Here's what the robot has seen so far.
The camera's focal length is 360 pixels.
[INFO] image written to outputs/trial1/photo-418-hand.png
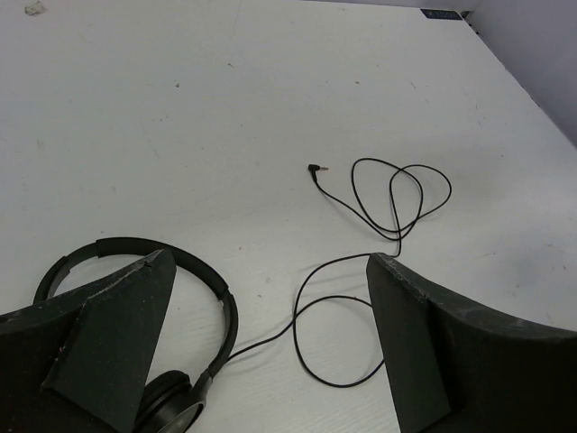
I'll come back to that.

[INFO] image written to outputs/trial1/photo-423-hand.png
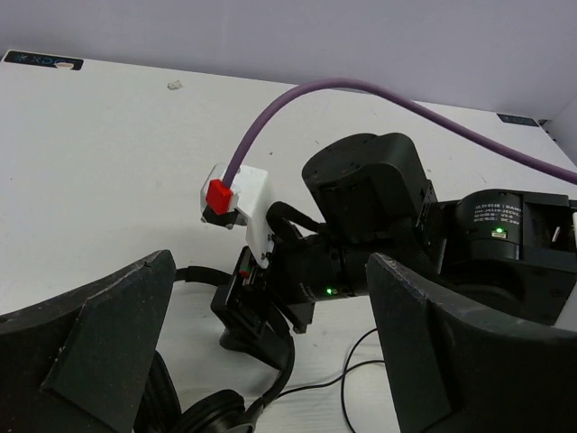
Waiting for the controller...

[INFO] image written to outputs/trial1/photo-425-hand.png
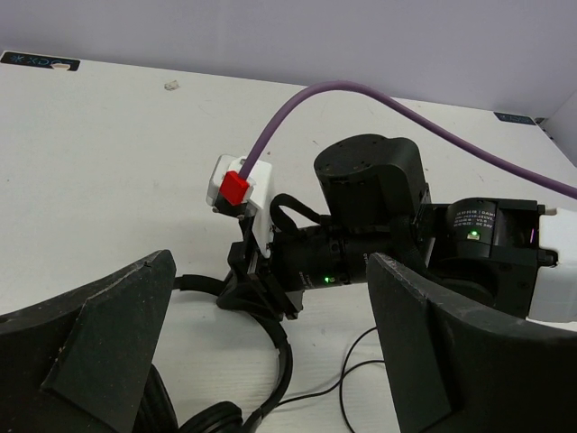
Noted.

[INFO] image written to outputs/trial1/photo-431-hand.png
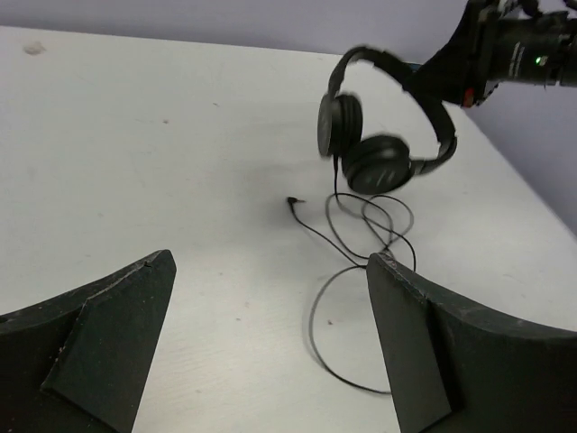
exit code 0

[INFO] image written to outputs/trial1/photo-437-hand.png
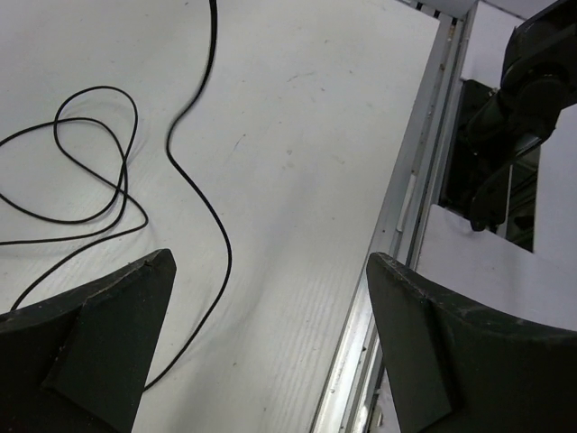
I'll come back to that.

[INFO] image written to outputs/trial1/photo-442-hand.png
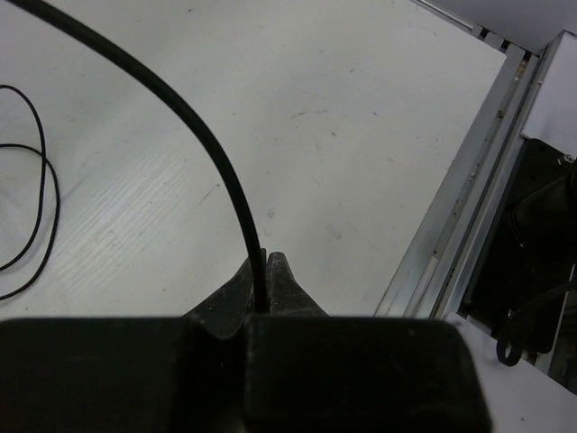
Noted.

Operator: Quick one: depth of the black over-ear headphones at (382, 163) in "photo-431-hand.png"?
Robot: Seen from the camera, the black over-ear headphones at (382, 163) in "photo-431-hand.png" lies at a depth of 33.3 centimetres.
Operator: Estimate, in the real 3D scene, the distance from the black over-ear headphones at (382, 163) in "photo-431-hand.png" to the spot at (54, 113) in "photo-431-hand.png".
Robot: Measured point to point, the black over-ear headphones at (382, 163) in "photo-431-hand.png" and the spot at (54, 113) in "photo-431-hand.png" are 41.3 centimetres apart.
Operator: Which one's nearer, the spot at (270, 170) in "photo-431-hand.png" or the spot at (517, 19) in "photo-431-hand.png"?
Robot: Looking at the spot at (270, 170) in "photo-431-hand.png" and the spot at (517, 19) in "photo-431-hand.png", the camera sits closer to the spot at (517, 19) in "photo-431-hand.png".
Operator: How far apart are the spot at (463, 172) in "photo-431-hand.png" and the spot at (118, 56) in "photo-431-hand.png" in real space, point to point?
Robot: The distance of the spot at (463, 172) in "photo-431-hand.png" from the spot at (118, 56) in "photo-431-hand.png" is about 63.8 centimetres.
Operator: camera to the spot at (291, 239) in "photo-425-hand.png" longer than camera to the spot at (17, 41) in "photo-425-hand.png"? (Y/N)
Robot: N
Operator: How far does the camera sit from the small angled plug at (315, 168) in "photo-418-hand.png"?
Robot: Measured from the camera, the small angled plug at (315, 168) in "photo-418-hand.png" is 46.0 centimetres away.
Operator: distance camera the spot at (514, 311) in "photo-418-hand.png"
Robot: The camera is separated from the spot at (514, 311) in "photo-418-hand.png" by 43.4 centimetres.
